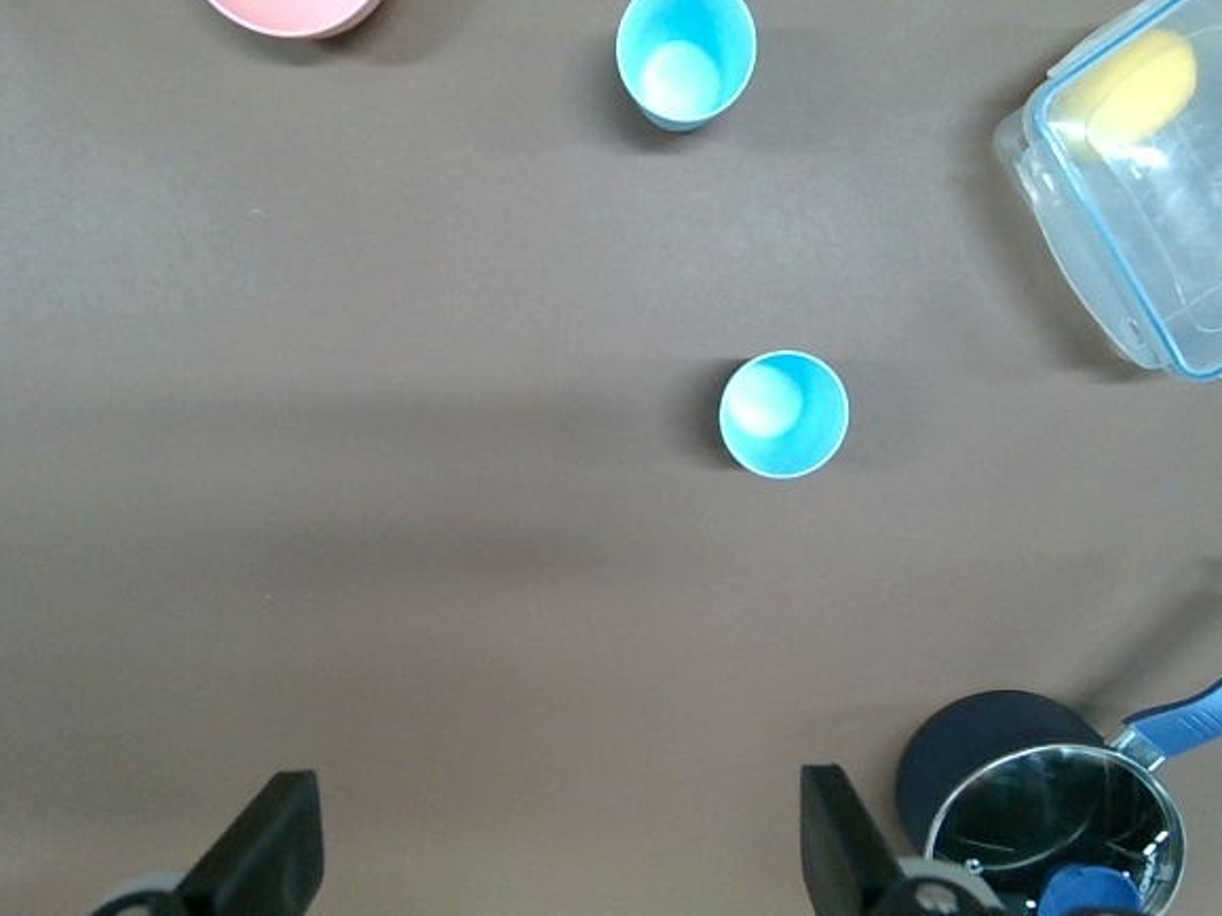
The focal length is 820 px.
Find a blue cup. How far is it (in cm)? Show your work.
Location: (684, 34)
Endpoints: (628, 86), (745, 8)
Span in pixels = √((745 - 628)² + (86 - 8)²) = 141 px
Real span ≈ 8.3 cm
Depth = focal length × real span / span in pixels = 820 × 8.3 / 141 = 48.3 cm
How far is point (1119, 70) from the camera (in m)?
0.455
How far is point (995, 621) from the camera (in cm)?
59.5
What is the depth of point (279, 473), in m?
0.587
